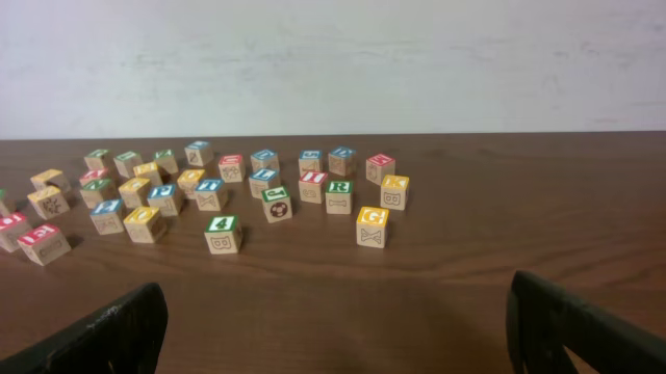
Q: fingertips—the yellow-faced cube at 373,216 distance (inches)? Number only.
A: 10.3
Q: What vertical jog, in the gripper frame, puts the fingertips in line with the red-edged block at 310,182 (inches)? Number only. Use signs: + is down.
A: 3.9
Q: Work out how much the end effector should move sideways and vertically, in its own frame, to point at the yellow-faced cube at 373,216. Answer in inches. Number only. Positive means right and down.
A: 1.7, 4.1
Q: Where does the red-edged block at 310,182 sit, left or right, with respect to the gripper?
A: left
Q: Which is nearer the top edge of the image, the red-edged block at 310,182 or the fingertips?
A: the red-edged block at 310,182
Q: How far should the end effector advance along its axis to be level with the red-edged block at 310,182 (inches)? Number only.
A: 12.3
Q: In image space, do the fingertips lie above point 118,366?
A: yes
